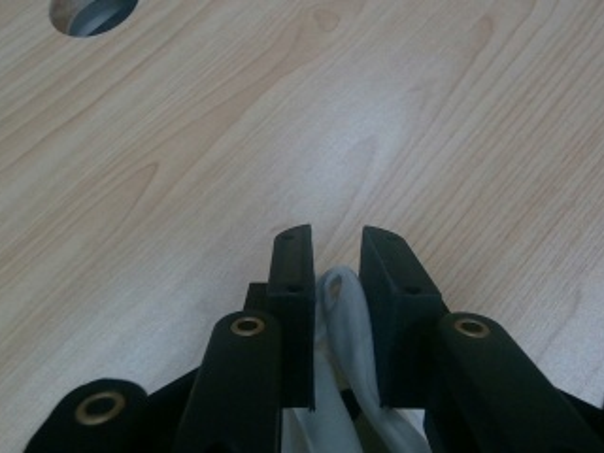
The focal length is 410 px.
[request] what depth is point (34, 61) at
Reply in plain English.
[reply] Roughly 20.2 centimetres from the viewpoint.
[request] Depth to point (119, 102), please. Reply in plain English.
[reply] Around 18.8 centimetres.
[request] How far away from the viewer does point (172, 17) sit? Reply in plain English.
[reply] Depth: 20.4 centimetres.
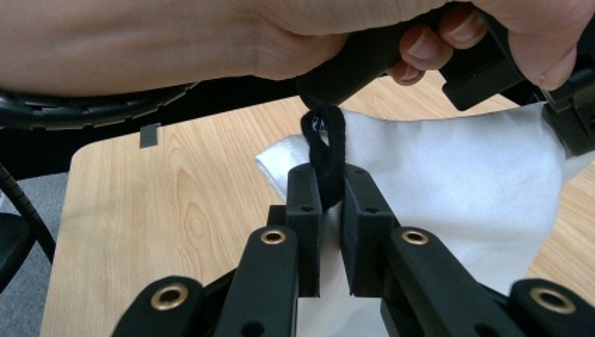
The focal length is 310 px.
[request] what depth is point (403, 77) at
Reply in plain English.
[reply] Roughly 13.8 centimetres from the viewpoint.
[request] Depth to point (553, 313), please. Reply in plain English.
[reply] Around 4.8 centimetres.
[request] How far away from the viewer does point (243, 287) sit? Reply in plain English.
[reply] Depth: 5.4 centimetres.
